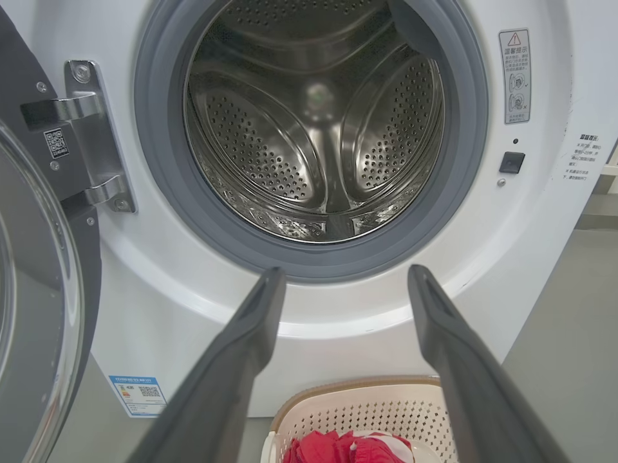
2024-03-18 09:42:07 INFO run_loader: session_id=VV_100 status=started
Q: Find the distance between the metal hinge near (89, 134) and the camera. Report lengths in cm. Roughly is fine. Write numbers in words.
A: Twenty-nine centimetres.
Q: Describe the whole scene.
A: A white front-loading washing machine stands with its round door swung open to the left, showing a shiny perforated metal drum. Below it is a light-coloured basket holding red fabric, and two dark gripper fingers reach in from the bottom of the photo. Several labels and printed markings are stuck on the machine's front.
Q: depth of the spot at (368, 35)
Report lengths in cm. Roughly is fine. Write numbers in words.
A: Forty-seven centimetres.
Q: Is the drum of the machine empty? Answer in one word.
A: Yes
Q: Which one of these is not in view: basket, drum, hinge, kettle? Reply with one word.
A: Kettle
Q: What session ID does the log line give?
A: The session ID is VV_100.
